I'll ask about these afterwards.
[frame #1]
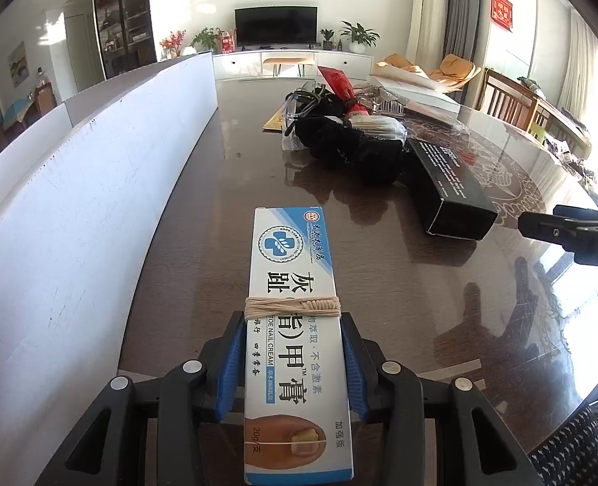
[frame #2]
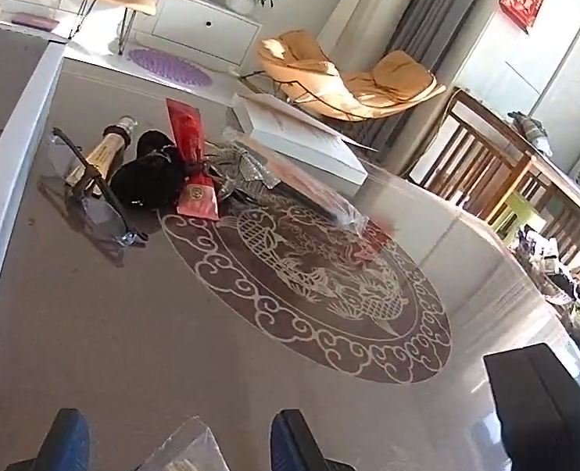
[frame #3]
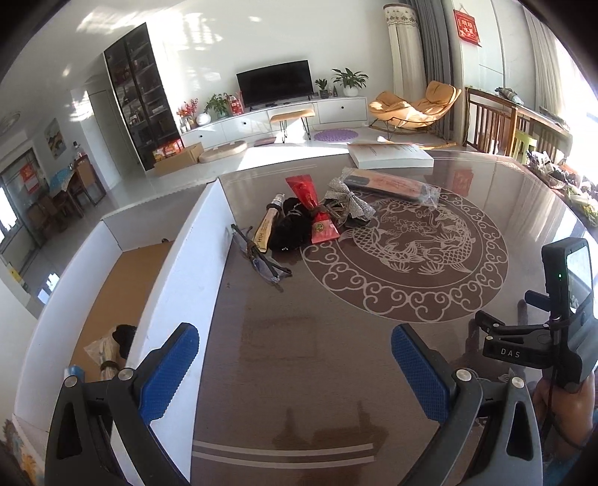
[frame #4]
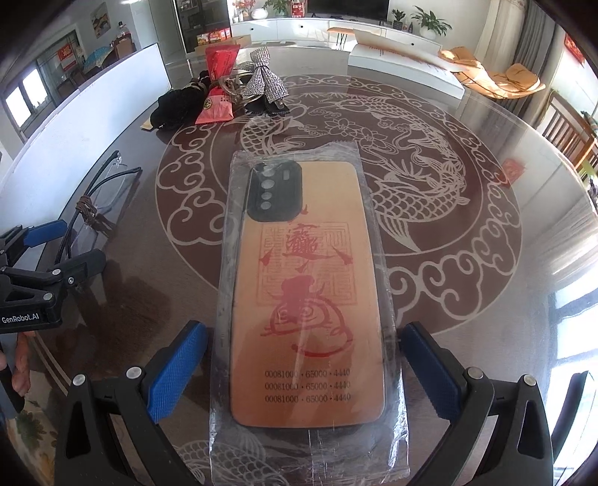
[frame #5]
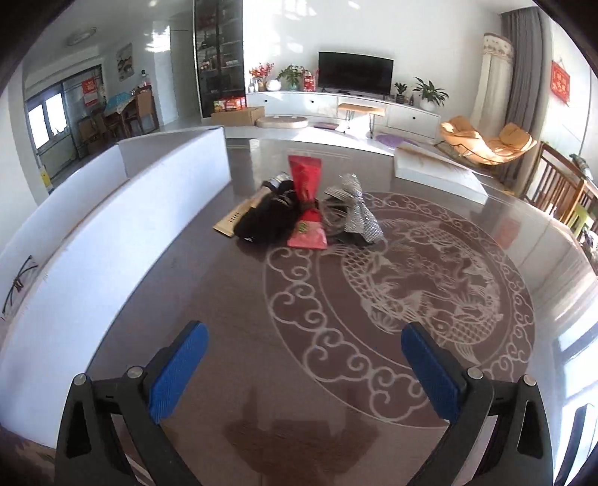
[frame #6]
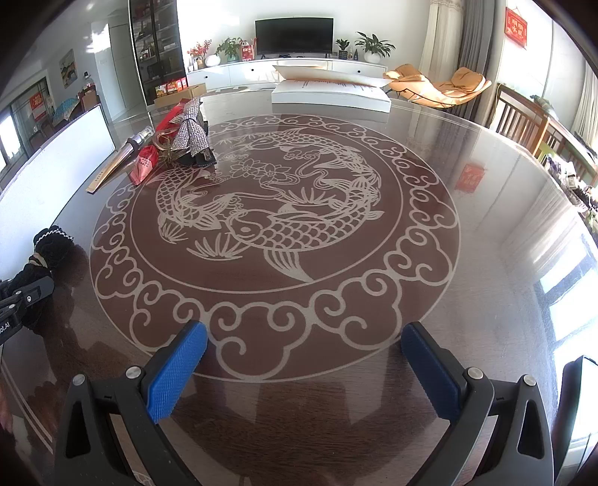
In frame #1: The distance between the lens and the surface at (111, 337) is 102 mm.
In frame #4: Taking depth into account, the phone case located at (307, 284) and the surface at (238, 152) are 130 mm apart.
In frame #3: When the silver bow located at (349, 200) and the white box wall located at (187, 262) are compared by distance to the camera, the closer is the white box wall.
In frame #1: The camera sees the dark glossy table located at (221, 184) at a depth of 197 mm.
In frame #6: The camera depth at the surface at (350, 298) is 128 mm.
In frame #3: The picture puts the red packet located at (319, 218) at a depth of 345 mm.
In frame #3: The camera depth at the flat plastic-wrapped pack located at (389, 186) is 415 mm.
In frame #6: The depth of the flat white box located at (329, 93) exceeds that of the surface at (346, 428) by 231 mm.
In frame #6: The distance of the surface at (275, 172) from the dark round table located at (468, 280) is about 183 mm.
